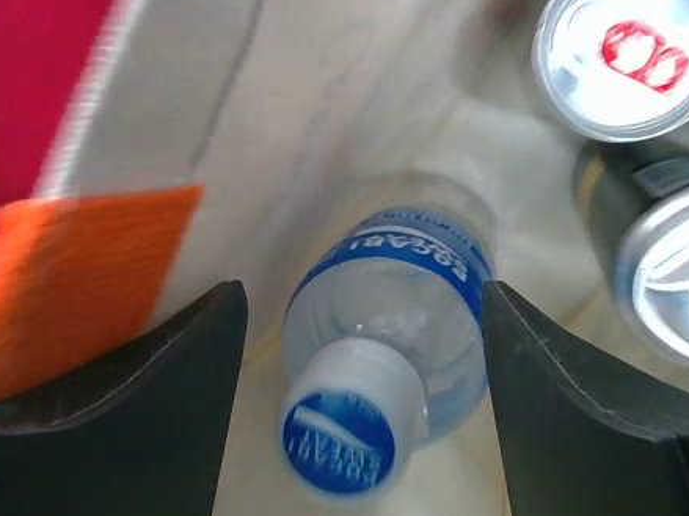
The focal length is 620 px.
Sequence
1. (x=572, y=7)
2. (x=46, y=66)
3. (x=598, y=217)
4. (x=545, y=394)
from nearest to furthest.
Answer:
(x=545, y=394)
(x=572, y=7)
(x=598, y=217)
(x=46, y=66)

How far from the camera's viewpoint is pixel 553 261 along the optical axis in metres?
0.308

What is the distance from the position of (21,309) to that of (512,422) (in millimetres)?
83

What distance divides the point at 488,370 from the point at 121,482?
8.3 centimetres

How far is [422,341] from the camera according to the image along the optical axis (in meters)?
0.157

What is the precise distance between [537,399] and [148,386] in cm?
5.8

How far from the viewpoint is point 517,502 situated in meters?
0.112

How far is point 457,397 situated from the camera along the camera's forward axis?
0.543ft

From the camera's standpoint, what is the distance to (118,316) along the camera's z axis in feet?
0.348

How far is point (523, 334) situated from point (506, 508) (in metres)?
0.166

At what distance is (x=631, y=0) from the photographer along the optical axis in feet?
0.521

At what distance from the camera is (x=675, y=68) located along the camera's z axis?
161 mm

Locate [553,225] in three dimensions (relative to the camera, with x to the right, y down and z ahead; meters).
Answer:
(0.106, -0.017, 0.305)

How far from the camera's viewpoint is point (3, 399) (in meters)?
0.088

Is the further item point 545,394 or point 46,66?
point 46,66

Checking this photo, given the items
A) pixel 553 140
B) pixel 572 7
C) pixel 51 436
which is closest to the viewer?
pixel 51 436

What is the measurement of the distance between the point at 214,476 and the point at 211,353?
0.024m

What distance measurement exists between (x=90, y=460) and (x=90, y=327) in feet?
0.098

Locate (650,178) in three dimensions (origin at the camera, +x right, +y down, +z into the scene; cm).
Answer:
(9.5, -2.5, 18.3)

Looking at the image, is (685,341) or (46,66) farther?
(46,66)

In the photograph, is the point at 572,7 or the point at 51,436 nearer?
the point at 51,436

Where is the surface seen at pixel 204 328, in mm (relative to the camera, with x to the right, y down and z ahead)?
(-26, 13, 120)

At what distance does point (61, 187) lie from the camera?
0.262 ft
